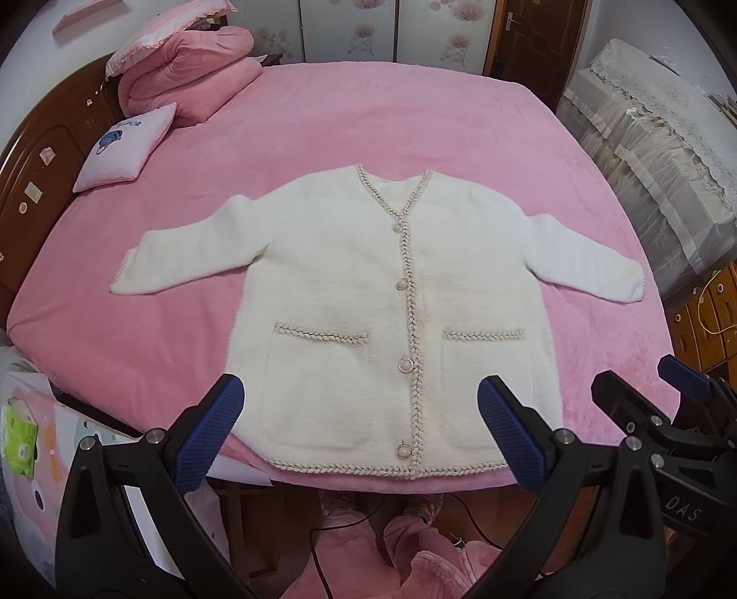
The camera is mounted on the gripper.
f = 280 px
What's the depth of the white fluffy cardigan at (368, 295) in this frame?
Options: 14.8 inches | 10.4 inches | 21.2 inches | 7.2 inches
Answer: 21.2 inches
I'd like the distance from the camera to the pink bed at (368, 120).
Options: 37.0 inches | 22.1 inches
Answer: 37.0 inches
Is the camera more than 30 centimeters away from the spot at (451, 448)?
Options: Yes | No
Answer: Yes
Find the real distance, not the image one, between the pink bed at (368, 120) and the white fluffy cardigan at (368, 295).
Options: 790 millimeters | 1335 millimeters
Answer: 790 millimeters
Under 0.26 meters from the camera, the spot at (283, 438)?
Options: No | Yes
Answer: No
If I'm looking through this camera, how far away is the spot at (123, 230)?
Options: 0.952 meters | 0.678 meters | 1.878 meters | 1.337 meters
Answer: 0.678 meters
